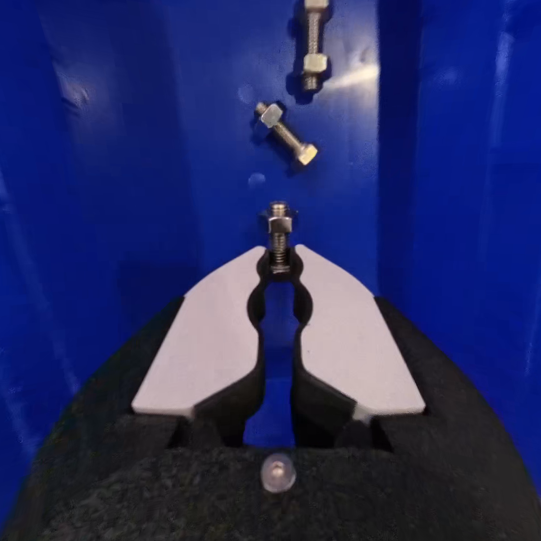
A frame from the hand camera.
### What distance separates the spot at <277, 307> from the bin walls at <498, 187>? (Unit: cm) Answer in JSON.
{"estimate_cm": 12.7}

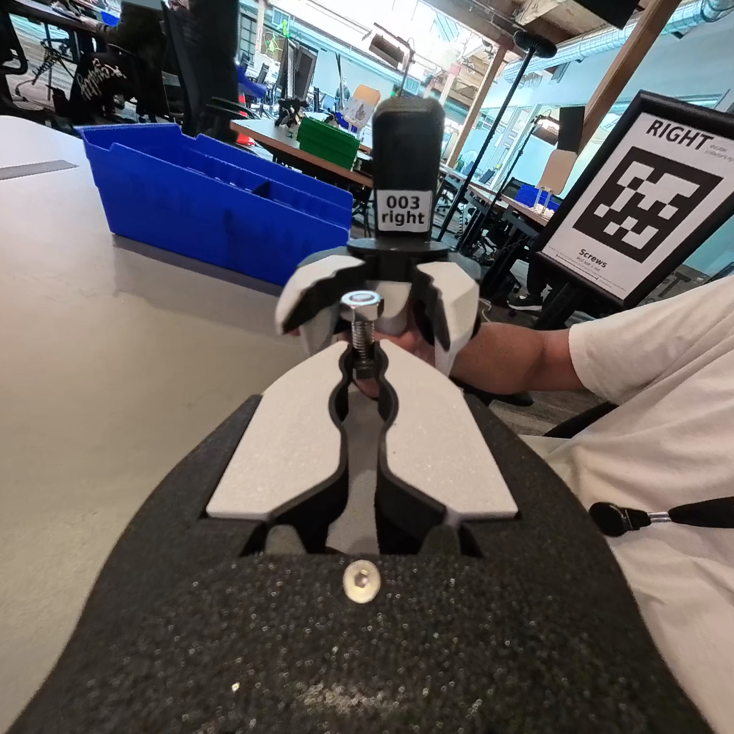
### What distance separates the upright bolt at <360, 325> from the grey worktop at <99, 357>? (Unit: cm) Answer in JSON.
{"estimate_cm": 23.4}

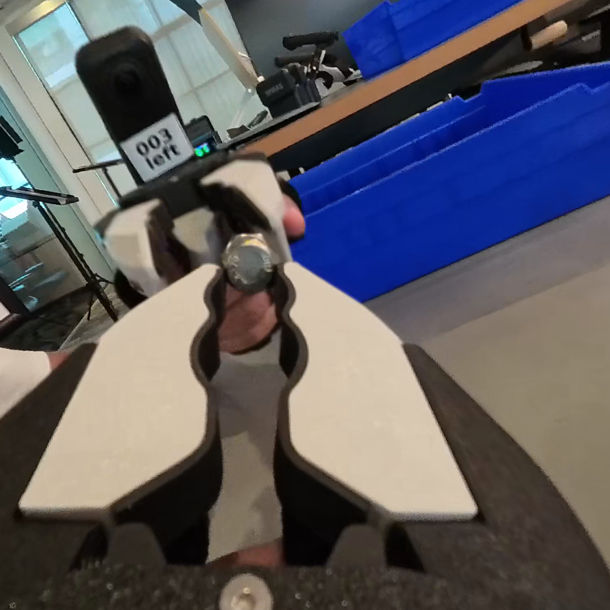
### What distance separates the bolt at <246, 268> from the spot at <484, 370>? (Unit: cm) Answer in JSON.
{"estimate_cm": 20.7}

